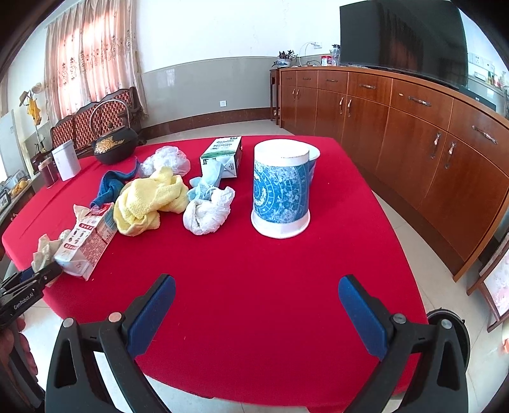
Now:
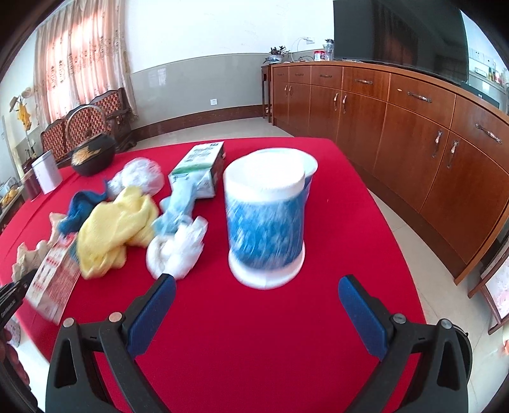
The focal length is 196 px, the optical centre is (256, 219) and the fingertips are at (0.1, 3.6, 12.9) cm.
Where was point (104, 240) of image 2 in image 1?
[144, 204]
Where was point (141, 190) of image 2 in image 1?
[172, 171]
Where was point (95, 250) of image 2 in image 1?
[135, 212]
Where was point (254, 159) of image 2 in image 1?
[273, 142]
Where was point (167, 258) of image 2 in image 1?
[202, 216]
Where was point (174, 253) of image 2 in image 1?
[208, 211]
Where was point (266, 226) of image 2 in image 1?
[282, 185]
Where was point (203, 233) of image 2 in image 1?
[232, 198]
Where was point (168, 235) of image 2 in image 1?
[202, 200]
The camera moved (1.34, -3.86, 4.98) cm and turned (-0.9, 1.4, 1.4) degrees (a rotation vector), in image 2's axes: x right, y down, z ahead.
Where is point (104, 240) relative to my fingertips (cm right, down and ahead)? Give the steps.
Match in image 1: (144, 204)
Lens distortion: too large to triangulate
Depth ≈ 14.8 cm
Right of the camera ≈ -14.8 cm
Down from the camera ≈ 2.0 cm
Offset = (right, down, depth) − fingertips = (-14.8, 2.0, 14.8) − (0.1, 3.6, 12.9) = (-14.9, -1.6, 1.9) cm
If I closed now, would that point be between the fingertips? no
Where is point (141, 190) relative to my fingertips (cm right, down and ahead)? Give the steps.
Match in image 1: (172, 171)
Lens distortion: too large to triangulate
Depth ≈ 22.9 cm
Right of the camera ≈ -15.4 cm
Down from the camera ≈ -3.9 cm
Offset = (right, down, depth) − fingertips = (-15.4, -3.9, 22.9) − (0.1, 3.6, 12.9) = (-15.5, -7.5, 10.0) cm
If I closed now, would that point be between the fingertips? no
